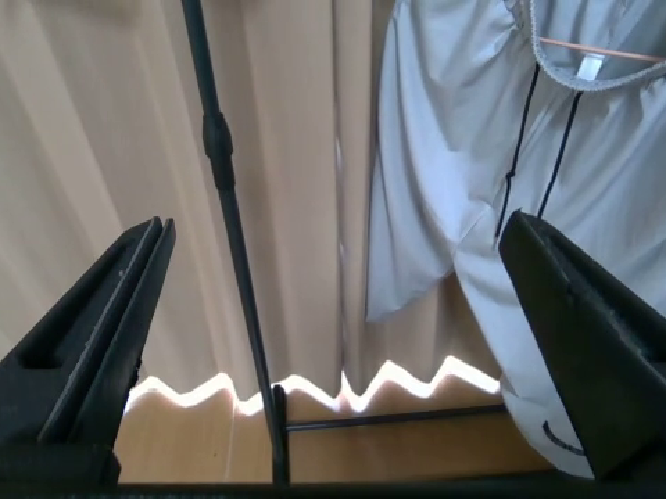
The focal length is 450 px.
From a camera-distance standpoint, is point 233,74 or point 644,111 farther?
point 233,74

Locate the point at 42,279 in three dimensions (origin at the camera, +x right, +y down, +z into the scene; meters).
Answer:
(-0.589, 0.060, 0.878)

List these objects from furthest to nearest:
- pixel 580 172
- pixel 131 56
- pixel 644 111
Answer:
1. pixel 131 56
2. pixel 580 172
3. pixel 644 111

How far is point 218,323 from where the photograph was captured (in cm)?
106.2

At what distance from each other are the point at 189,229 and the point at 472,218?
52.9 centimetres

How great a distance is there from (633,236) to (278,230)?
58.6 cm

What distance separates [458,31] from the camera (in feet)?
1.871

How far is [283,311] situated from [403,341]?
0.970 feet

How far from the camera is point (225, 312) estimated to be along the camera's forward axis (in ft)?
3.217

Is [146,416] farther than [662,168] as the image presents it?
Yes

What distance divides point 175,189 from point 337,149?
1.035 ft

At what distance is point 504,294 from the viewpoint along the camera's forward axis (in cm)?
68.5

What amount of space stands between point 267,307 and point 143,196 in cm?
37.7

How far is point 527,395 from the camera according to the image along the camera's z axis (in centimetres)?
73.8

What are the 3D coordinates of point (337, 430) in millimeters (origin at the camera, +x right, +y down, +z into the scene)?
(8, 450, 1140)

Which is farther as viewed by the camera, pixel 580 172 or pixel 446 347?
pixel 446 347

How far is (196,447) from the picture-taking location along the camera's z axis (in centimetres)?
111.0

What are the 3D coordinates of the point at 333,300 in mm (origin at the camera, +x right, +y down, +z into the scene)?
(-3, 105, 972)

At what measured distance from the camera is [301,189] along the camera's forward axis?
0.816 meters

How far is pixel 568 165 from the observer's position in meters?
0.537

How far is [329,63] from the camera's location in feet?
2.124

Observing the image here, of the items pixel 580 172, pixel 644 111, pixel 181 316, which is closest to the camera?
pixel 644 111

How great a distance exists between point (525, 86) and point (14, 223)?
851 millimetres
